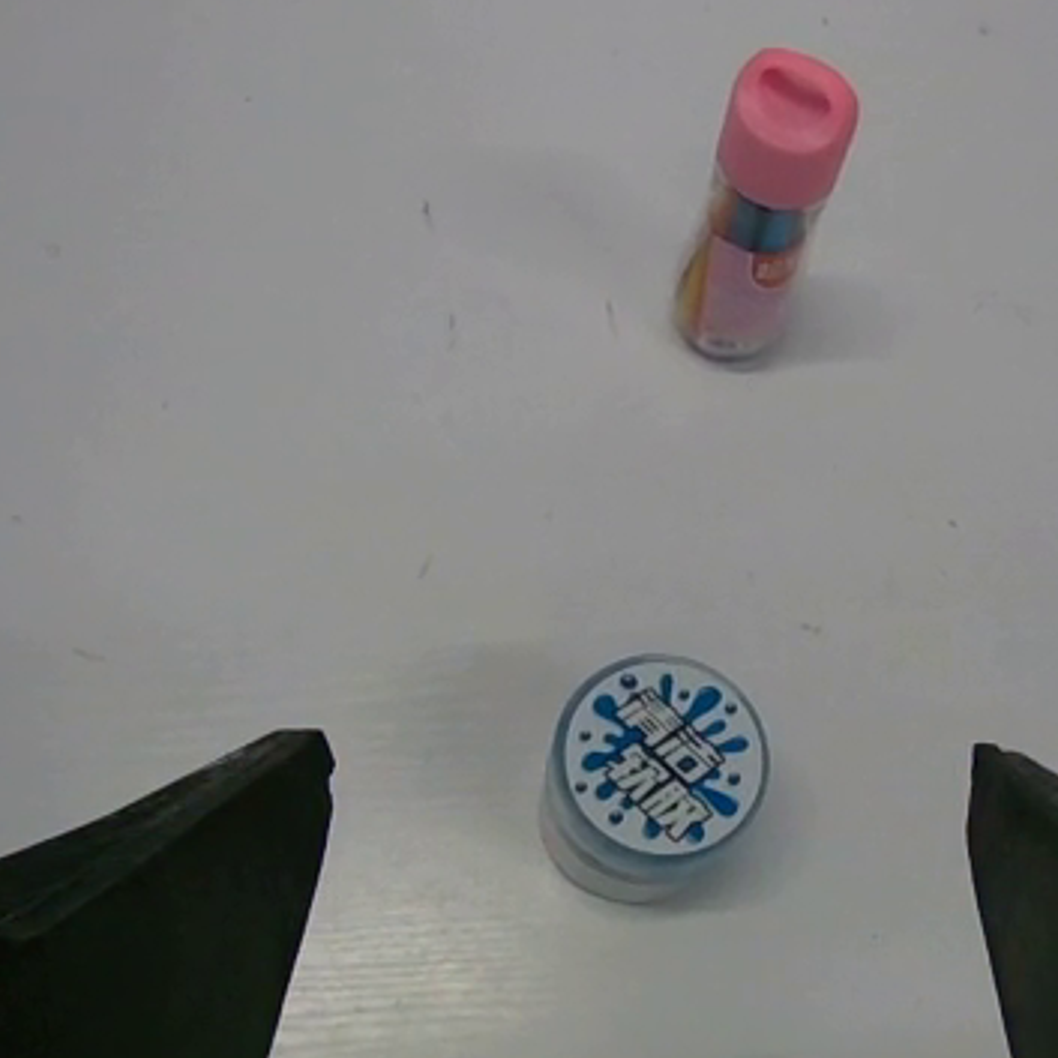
what depth is the pink plastic bottle at 792,106 at
No need to be exact.
That's 37 centimeters.
From this photo, how wide is the pink plastic bottle at 792,106? No need to be exact.
It measures about 4 centimeters.
